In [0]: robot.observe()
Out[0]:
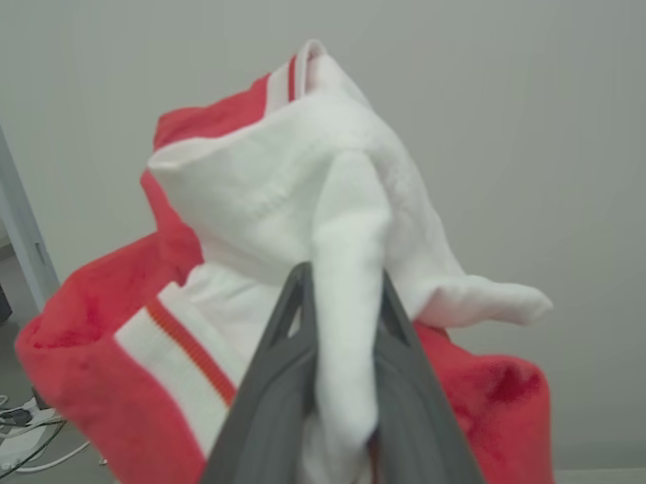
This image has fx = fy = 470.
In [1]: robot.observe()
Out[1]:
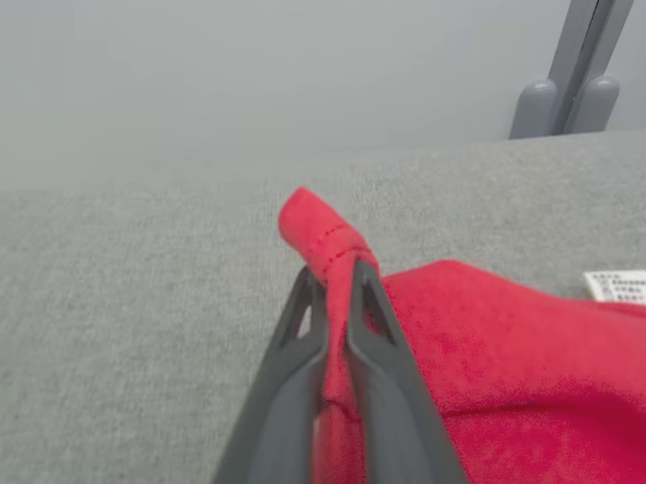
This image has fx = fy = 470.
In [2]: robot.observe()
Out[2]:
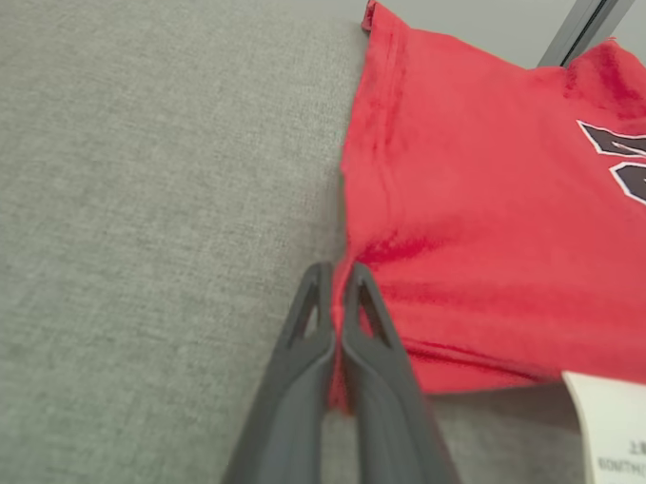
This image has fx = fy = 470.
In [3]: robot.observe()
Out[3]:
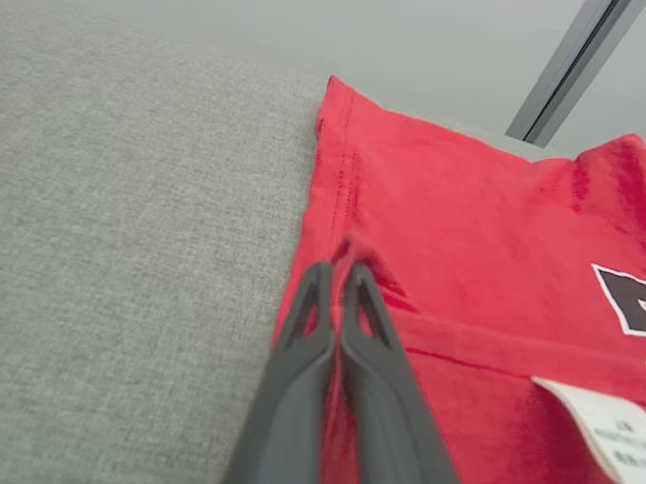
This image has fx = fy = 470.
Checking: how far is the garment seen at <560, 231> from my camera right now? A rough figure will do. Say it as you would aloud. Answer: Nine inches.
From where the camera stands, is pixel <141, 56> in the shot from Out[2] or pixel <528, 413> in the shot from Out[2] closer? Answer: Pixel <528, 413> in the shot from Out[2].
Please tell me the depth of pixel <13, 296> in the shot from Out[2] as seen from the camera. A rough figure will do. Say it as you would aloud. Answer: Five inches.
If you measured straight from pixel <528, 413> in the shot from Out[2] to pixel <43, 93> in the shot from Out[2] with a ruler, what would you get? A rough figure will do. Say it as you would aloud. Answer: Seven inches.
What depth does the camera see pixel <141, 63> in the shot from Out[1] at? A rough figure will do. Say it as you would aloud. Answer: Eighteen inches.
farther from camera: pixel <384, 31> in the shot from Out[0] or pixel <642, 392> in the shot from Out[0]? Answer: Pixel <642, 392> in the shot from Out[0].
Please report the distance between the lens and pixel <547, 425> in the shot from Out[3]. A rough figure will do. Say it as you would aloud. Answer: Five inches.
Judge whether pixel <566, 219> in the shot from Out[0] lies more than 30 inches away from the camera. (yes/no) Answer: No.
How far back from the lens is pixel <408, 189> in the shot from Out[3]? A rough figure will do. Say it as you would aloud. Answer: Nine inches.
